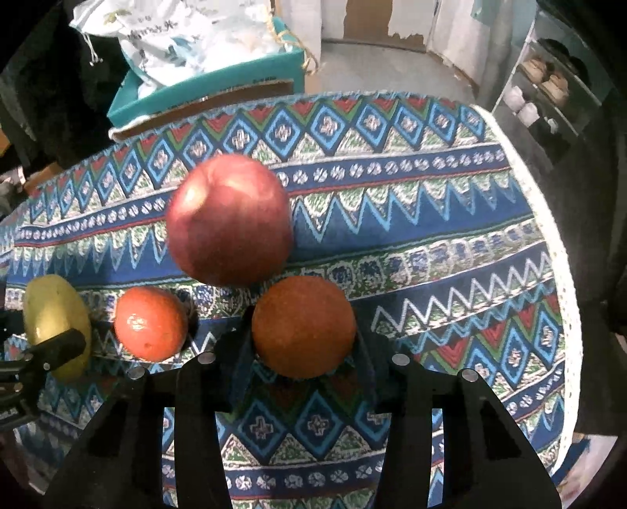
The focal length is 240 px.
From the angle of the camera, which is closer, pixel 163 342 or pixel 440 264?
pixel 163 342

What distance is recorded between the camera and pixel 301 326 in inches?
3.42

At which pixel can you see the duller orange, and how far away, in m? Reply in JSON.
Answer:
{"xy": [304, 327], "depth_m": 0.087}

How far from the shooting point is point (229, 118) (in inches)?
6.90

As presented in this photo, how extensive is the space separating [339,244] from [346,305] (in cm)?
6.9

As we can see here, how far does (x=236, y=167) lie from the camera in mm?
107

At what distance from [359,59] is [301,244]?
51.50 inches

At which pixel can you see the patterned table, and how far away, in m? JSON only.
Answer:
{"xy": [431, 242], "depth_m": 0.151}

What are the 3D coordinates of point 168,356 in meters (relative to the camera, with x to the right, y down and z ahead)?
(-0.075, 0.057, 0.111)

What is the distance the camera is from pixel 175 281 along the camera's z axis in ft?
0.501

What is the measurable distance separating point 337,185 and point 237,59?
1.086 ft

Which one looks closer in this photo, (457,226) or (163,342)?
(163,342)

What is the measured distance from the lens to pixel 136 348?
0.104m

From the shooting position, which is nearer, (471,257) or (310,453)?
(310,453)

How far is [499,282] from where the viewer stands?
129 mm

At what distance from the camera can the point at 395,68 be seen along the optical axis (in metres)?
0.911

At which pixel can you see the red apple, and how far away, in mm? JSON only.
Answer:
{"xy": [229, 219], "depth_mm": 98}

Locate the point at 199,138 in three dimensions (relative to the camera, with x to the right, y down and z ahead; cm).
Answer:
(-8.7, -9.6, 17.4)

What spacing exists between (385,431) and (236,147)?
0.745 ft

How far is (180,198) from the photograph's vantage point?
11.3 centimetres
